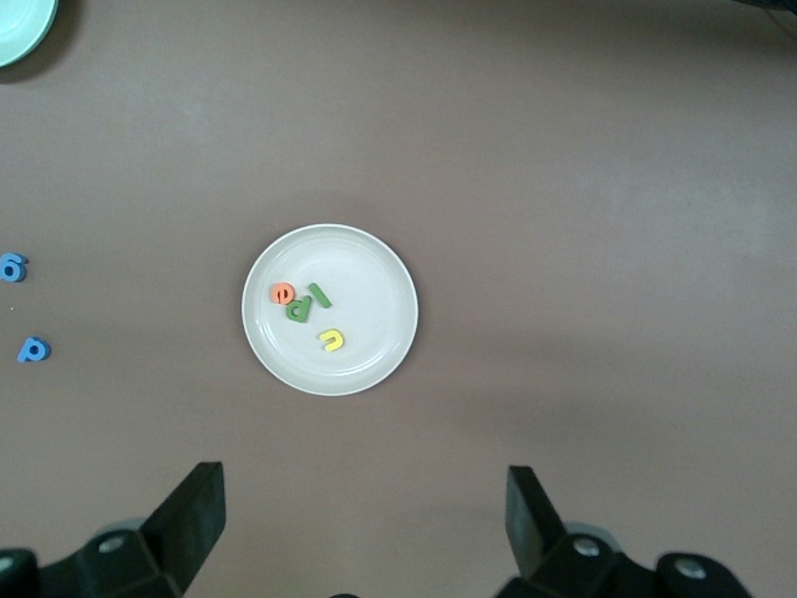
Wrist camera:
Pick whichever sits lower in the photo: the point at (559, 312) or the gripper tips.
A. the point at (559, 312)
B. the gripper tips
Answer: B. the gripper tips
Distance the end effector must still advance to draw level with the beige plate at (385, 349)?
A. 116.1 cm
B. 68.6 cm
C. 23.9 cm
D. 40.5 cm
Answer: D. 40.5 cm
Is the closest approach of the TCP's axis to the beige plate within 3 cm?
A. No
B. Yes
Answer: A. No
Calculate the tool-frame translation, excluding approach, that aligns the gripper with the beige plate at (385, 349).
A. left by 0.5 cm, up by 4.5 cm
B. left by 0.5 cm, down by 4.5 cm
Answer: B. left by 0.5 cm, down by 4.5 cm
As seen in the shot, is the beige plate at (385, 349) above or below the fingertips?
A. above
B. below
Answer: A. above
